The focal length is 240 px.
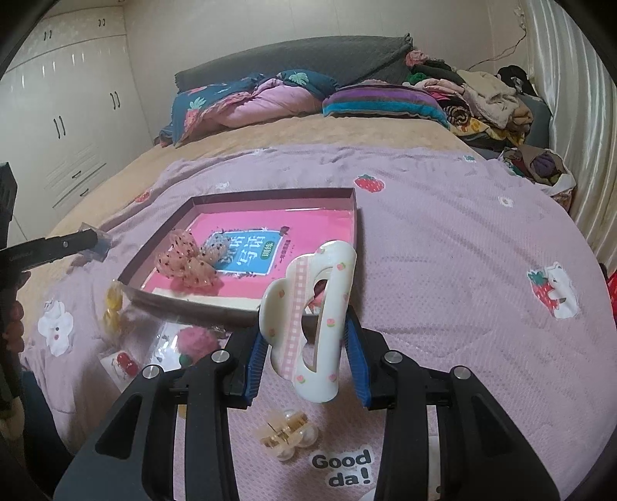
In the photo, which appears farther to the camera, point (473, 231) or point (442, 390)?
point (473, 231)

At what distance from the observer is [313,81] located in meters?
1.038

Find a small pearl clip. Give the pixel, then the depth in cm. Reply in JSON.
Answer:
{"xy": [285, 436], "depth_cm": 13.4}

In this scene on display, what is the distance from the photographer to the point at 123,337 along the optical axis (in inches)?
8.71

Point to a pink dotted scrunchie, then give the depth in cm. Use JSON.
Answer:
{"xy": [185, 266], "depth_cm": 27.0}

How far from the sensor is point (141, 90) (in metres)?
1.781

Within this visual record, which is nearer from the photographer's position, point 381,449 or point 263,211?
point 381,449

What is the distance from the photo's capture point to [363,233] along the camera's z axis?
30.9cm

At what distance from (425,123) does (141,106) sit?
118.55 inches

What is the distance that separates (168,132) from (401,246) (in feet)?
5.311

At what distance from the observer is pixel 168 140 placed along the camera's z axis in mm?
1280

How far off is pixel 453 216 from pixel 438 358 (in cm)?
23.3

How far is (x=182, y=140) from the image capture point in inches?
45.57

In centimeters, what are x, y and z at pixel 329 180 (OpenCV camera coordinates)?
(4.5, -14.0, 44.2)

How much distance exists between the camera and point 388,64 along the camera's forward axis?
4.498 ft

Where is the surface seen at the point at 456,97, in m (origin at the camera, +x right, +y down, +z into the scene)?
(0.957, -0.999, 1.041)

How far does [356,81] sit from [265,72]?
0.774 metres

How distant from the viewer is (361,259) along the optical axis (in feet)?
0.903

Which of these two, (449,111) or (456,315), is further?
(449,111)
